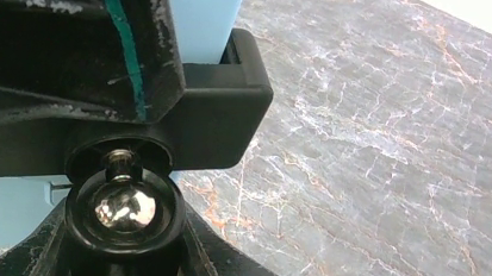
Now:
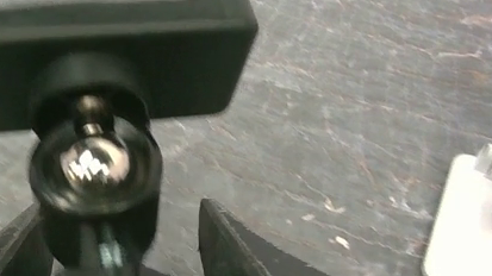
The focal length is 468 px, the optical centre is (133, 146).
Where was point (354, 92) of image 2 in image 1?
[465, 175]
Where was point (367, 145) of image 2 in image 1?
[472, 232]
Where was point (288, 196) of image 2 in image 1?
[380, 265]
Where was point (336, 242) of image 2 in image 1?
out of view
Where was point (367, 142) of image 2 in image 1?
[473, 229]
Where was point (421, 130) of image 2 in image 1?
out of view
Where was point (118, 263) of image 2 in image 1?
moved
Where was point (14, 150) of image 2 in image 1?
hidden
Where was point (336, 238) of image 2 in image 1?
out of view
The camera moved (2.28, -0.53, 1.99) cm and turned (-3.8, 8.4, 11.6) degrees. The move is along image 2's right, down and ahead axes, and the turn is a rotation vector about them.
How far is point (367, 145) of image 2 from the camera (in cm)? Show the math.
Same point in image 1: (472, 232)
Lens distortion: too large to triangulate
Depth by eye ≈ 32.3 cm
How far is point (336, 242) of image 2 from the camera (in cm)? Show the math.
Same point in image 1: out of view, so can't triangulate
Depth by eye ≈ 27.4 cm
